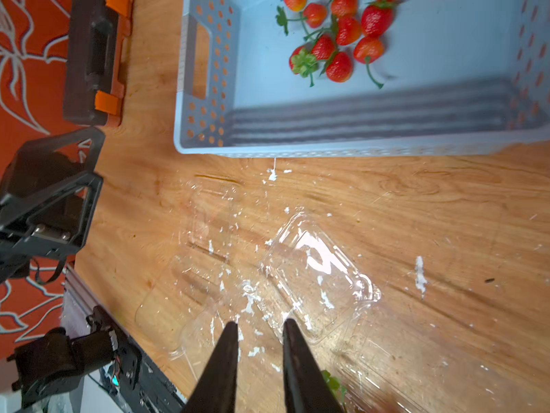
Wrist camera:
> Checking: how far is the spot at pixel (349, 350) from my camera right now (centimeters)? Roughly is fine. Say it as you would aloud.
twenty-four centimetres
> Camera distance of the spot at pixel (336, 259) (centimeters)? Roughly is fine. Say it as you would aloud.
twenty-five centimetres
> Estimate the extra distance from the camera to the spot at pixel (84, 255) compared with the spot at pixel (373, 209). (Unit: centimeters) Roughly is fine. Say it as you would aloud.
thirty-four centimetres
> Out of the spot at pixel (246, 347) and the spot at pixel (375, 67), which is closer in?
the spot at pixel (375, 67)
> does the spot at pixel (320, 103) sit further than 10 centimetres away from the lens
yes
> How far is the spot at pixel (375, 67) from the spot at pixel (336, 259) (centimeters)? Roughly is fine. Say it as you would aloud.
eighteen centimetres
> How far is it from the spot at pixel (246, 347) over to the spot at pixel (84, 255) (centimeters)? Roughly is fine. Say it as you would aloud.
fifty-three centimetres
